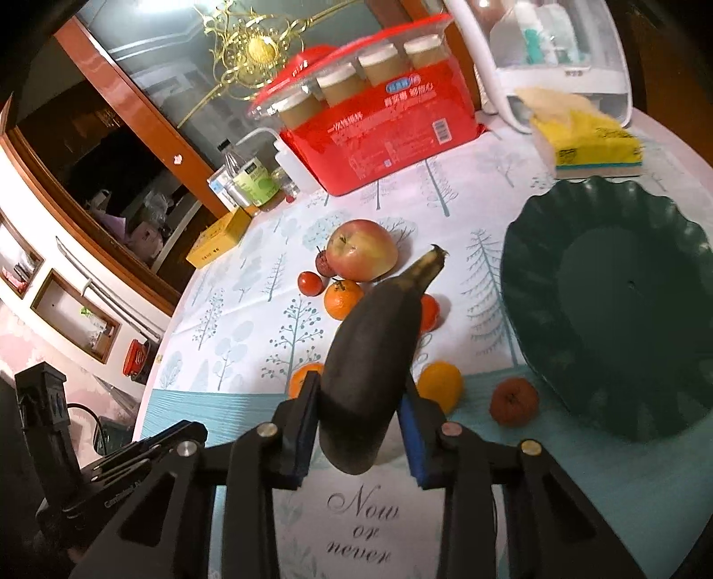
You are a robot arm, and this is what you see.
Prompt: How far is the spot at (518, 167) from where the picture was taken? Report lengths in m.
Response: 0.27 meters or so.

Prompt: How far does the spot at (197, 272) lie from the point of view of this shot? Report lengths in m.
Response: Roughly 0.63 meters.

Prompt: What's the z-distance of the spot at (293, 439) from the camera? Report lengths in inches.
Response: Somewhere near 3 inches.

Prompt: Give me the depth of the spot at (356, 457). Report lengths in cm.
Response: The depth is 10 centimeters.

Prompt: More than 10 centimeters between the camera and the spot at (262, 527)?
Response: nope

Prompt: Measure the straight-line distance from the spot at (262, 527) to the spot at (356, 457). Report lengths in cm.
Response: ~7 centimeters

